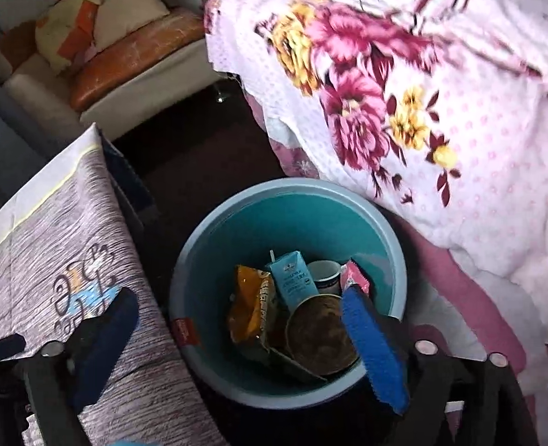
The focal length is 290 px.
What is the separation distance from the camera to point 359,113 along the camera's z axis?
266mm

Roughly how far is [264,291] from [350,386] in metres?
0.155

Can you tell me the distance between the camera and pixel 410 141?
21.2 centimetres

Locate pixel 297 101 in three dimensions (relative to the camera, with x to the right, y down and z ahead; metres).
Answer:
(0.035, -0.168, 0.376)

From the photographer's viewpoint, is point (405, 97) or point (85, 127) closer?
point (405, 97)

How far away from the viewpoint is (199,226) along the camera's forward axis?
0.325 m

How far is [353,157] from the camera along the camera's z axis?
31.7cm

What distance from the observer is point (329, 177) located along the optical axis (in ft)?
1.257

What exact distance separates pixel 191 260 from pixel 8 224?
1.310 ft

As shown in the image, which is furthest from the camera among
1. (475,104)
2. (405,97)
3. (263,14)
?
(263,14)

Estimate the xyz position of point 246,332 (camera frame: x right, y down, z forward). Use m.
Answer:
(-0.027, 0.118, 0.292)

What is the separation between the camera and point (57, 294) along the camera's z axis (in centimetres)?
25.3

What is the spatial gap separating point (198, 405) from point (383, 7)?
440mm

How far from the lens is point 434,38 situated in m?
0.199

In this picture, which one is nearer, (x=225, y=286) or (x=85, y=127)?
(x=225, y=286)

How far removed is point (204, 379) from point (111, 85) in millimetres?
1116

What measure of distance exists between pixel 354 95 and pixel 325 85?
0.051 meters

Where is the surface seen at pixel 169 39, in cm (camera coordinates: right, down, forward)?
(-39.4, -72.3, 91.0)

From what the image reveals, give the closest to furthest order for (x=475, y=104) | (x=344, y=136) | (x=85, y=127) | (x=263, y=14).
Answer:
(x=475, y=104)
(x=344, y=136)
(x=263, y=14)
(x=85, y=127)

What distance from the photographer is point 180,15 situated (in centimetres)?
101.0

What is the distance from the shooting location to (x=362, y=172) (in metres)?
0.316

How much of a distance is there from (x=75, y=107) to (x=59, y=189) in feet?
2.718
